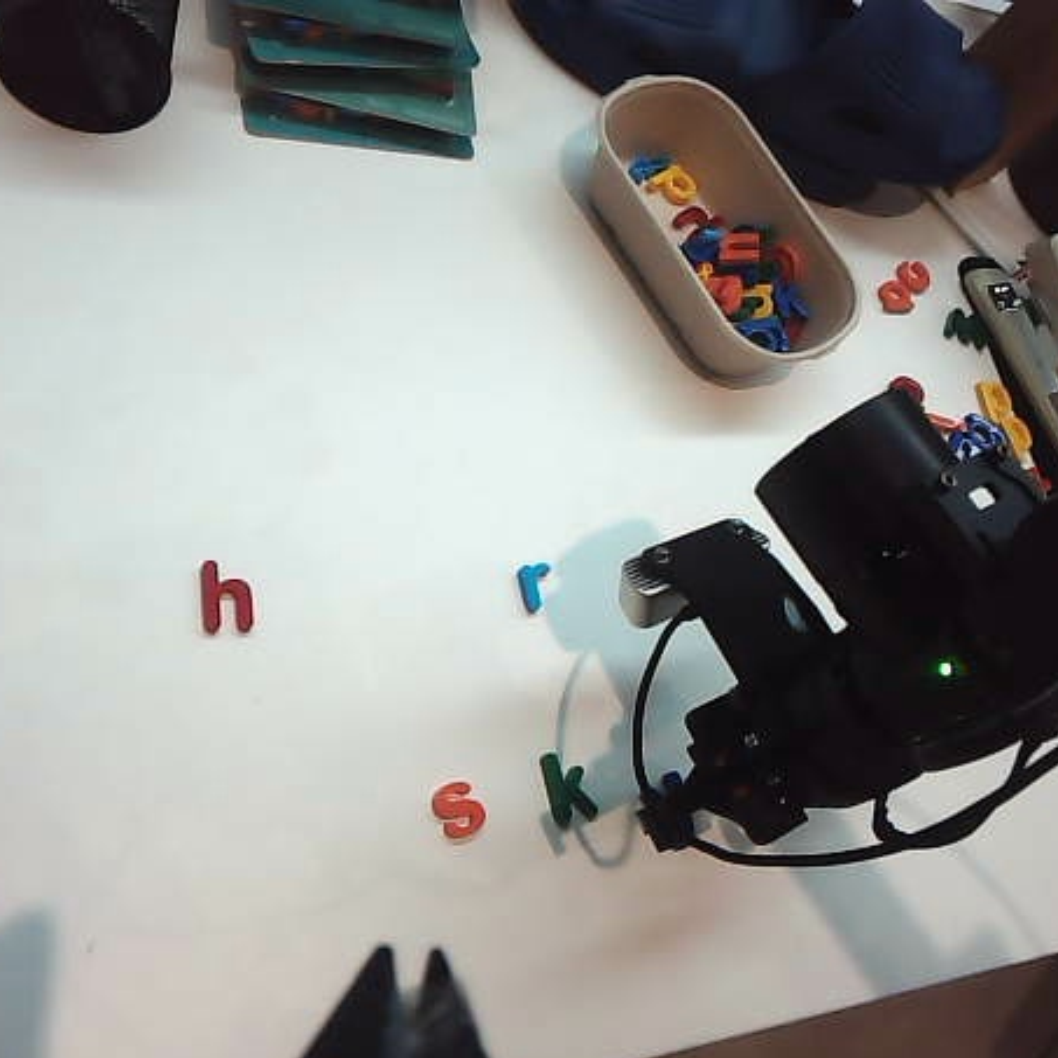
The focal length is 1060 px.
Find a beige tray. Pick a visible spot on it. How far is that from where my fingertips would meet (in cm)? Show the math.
Where the fingertips would meet: at (406, 988), depth: about 9.5 cm
Beige tray: at (680, 117), depth: about 64.1 cm
Ahead = object depth - fingertip depth = 64.1 - 9.5 = 54.6 cm
Right of the fingertips: about 11.2 cm
Down from the fingertips: about -30.6 cm
Total distance = sqrt(ahead^2 + right^2 + down^2) = sqrt(54.6^2 + 11.2^2 + (-30.6)^2) = 63.6 cm
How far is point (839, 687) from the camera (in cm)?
37.4
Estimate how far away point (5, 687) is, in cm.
41.6
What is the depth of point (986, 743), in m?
0.339
